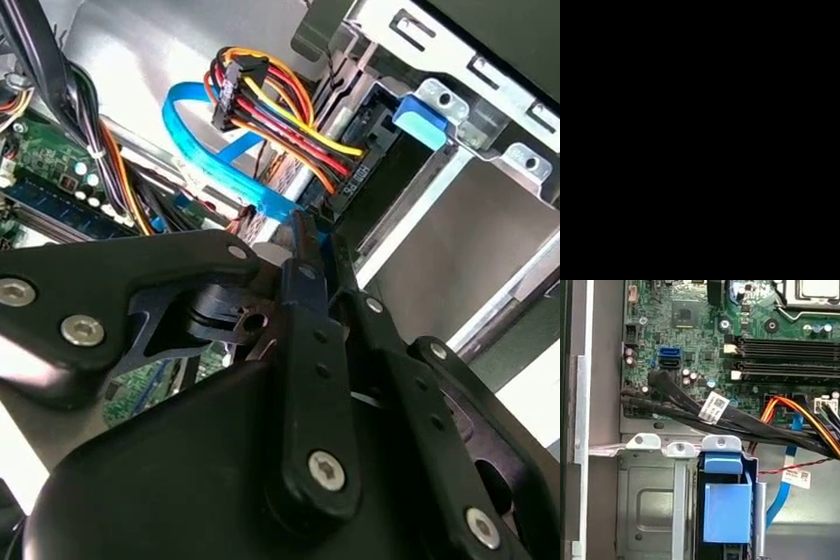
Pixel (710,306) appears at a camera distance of 30.7 centimeters.
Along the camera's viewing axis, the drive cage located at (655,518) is 31.6 centimeters out.
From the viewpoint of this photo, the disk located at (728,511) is 16.3 centimeters away.
